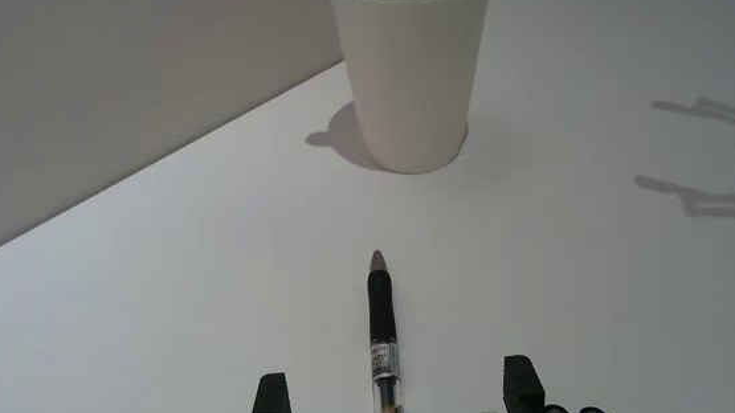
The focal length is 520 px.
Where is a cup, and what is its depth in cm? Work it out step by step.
Pixel: (409, 39)
Opposite edges: (339, 36), (475, 63)
Size in pixels = √((475 - 339)² + (63 - 36)²) = 139 px
Actual size ≈ 7.3 cm
Distance = focal length × actual size / size in pixels = 520 × 7.3 / 139 = 27.3 cm
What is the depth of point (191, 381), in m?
0.225
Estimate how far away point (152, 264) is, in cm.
27.7
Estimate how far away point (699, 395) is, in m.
0.207
